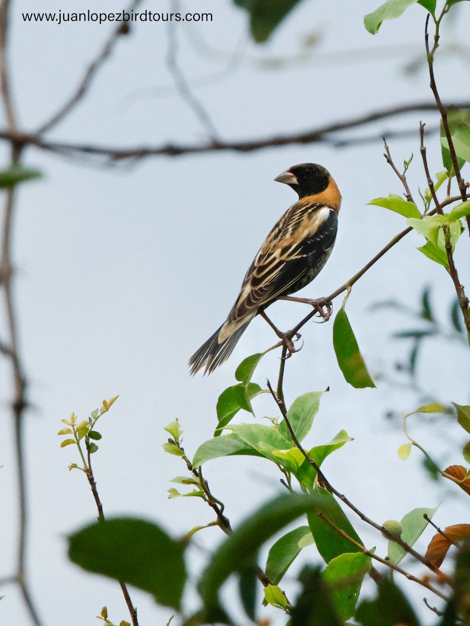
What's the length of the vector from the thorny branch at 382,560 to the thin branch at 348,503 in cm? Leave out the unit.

10.0

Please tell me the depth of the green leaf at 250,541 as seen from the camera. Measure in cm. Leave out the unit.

57.1

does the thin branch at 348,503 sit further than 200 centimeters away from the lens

no

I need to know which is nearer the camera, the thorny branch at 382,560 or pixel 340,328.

thorny branch at 382,560

